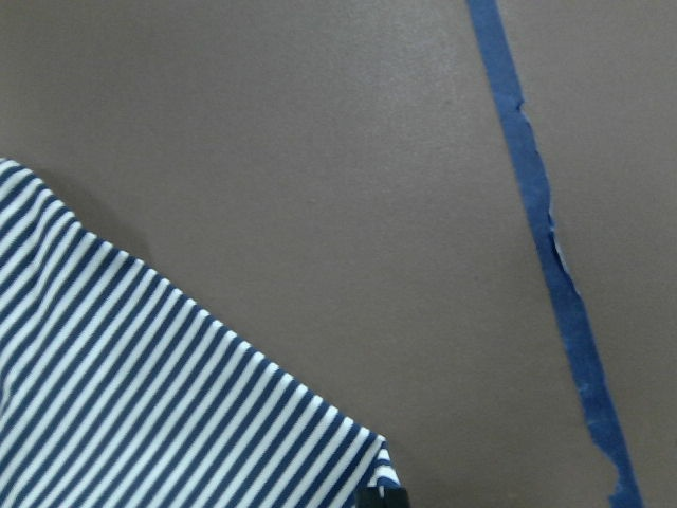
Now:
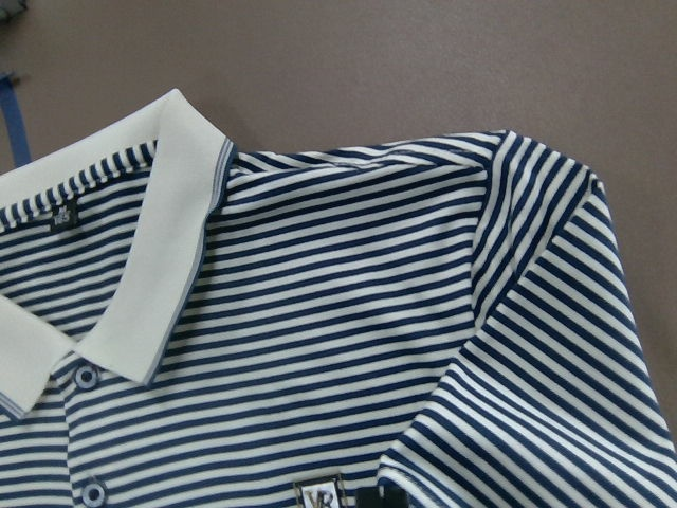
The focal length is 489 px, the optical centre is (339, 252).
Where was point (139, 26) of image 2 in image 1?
out of view
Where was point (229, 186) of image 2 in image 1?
out of view
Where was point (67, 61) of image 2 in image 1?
out of view
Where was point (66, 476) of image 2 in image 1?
out of view
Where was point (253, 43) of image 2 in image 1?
out of view
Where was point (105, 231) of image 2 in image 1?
out of view
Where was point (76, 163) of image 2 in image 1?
out of view
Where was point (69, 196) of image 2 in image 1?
out of view
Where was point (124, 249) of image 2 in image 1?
out of view
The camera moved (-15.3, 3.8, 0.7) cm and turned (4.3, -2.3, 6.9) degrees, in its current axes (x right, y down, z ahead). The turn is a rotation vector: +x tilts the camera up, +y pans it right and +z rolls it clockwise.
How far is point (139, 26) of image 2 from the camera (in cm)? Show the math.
Match in image 1: out of view, so can't triangulate
Depth by eye ~ 25.1 cm
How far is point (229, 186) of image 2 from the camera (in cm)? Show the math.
Match in image 1: out of view, so can't triangulate
Depth by eye ~ 21.4 cm
